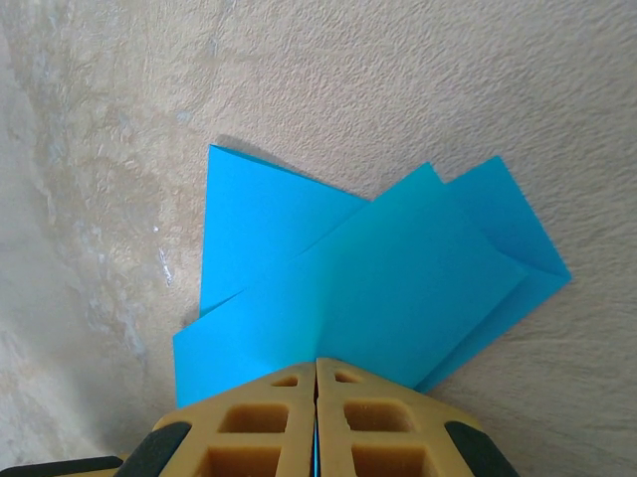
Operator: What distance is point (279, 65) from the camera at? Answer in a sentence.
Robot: Its depth is about 0.08 m.
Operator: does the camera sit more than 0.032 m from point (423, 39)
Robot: yep
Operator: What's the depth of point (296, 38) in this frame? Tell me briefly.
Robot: Somewhere near 0.07 m.
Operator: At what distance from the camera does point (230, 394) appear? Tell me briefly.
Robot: Maybe 0.07 m.
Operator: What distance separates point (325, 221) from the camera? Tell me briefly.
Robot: 0.08 m, roughly.
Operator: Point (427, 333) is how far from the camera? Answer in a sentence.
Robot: Its depth is about 0.07 m.
